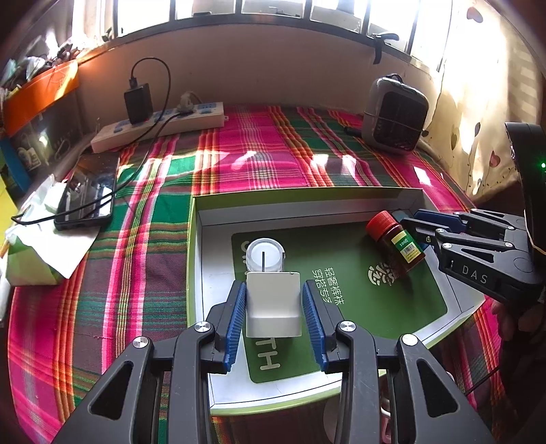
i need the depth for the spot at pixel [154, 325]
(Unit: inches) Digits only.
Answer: 4.8
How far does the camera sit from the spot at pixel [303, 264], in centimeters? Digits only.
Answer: 16.5
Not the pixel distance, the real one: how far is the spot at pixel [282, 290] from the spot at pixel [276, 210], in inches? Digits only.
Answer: 3.1
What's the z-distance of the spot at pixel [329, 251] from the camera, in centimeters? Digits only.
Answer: 17.5
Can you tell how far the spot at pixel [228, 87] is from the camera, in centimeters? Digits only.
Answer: 36.5
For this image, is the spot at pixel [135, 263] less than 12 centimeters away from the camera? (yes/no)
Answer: No
